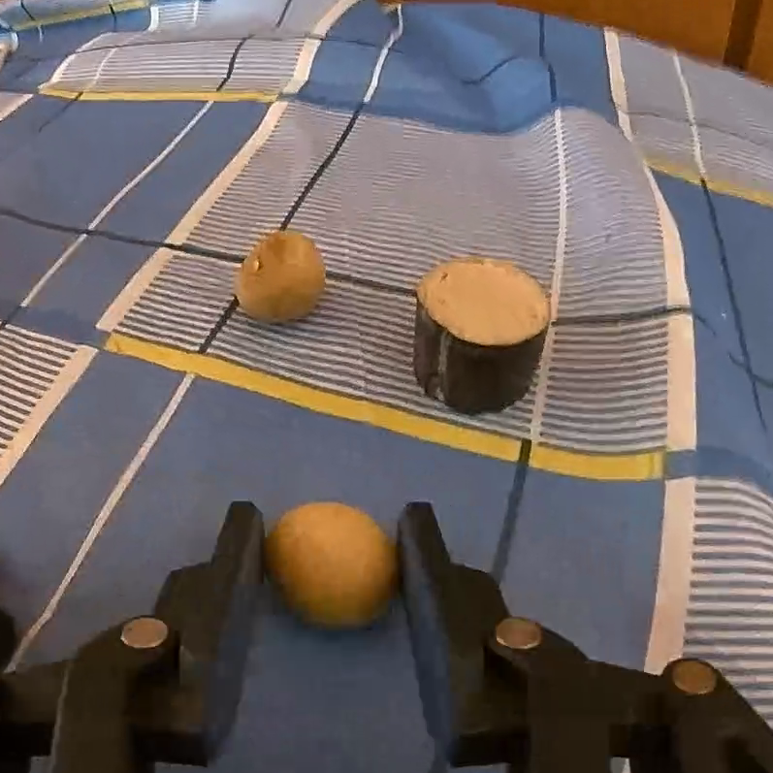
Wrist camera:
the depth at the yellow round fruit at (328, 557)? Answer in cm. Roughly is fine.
Roughly 11 cm
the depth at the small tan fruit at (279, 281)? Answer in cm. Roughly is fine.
Roughly 17 cm
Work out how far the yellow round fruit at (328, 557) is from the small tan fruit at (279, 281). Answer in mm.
Roughly 83 mm
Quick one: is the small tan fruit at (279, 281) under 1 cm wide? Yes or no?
No
